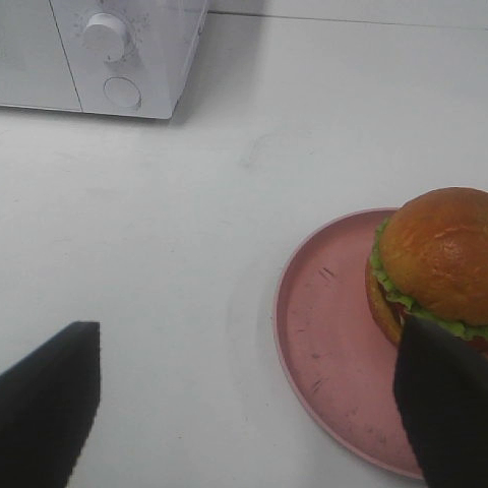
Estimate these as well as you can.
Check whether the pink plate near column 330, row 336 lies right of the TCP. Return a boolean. True
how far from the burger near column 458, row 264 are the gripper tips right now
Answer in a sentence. Right now, the burger near column 458, row 264 is 21.8 cm from the gripper tips.
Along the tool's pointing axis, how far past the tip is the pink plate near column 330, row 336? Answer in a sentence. Only counting the approach direction, the pink plate near column 330, row 336 is forward of the fingertip plane by 22.1 cm.
